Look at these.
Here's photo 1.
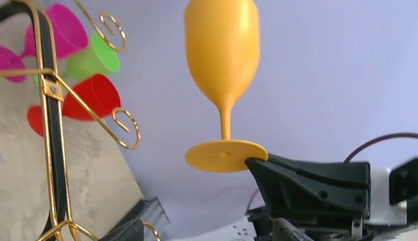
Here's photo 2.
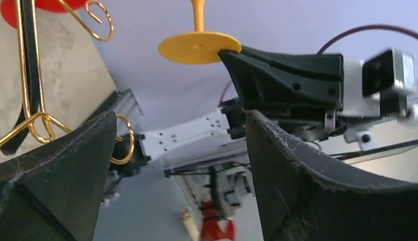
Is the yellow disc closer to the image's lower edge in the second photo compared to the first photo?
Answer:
no
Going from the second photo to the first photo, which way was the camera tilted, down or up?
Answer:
up
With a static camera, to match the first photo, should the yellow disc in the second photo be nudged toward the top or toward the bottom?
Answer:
toward the bottom
